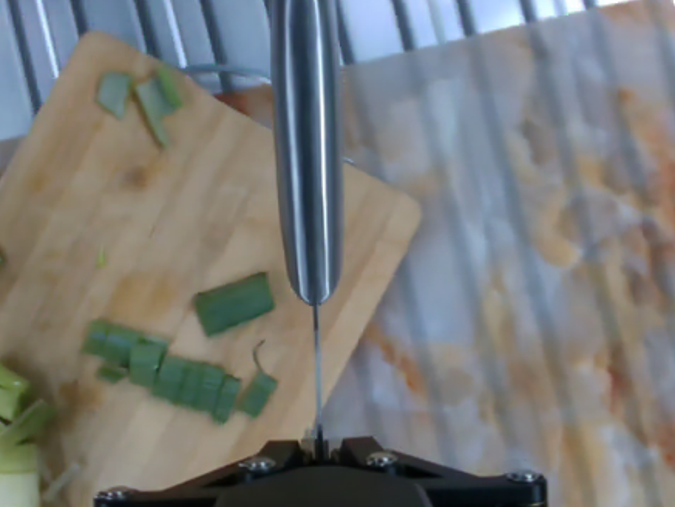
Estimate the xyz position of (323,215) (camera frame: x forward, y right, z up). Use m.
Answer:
(0.166, -0.003, 0.009)

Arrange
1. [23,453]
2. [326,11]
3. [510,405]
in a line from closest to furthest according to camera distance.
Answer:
[326,11]
[23,453]
[510,405]

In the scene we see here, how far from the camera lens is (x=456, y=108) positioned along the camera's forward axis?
0.452 metres

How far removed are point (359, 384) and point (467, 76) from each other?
0.209 meters

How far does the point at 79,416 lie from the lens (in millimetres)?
422

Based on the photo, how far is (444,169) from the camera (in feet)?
1.476

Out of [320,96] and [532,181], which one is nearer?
[320,96]

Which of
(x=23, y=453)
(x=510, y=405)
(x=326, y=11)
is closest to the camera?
(x=326, y=11)

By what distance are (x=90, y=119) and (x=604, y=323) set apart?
1.139ft

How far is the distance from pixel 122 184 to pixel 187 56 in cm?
9.4

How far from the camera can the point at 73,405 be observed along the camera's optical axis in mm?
422

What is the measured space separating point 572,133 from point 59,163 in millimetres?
323

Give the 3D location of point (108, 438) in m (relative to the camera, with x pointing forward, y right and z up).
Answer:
(0.421, -0.139, -0.112)

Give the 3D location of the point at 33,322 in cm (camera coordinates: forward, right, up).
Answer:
(42.6, -18.7, -4.2)

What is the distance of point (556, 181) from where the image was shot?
1.482 ft

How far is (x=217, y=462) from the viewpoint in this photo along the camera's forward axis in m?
0.413

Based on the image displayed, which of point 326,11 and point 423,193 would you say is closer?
point 326,11

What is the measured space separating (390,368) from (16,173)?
0.859 ft

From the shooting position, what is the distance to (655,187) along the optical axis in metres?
0.454

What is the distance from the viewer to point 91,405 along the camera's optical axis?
0.422 m

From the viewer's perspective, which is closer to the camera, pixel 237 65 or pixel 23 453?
pixel 23 453

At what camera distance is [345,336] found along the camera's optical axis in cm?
42.7

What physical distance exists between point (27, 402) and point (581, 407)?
34.4 cm
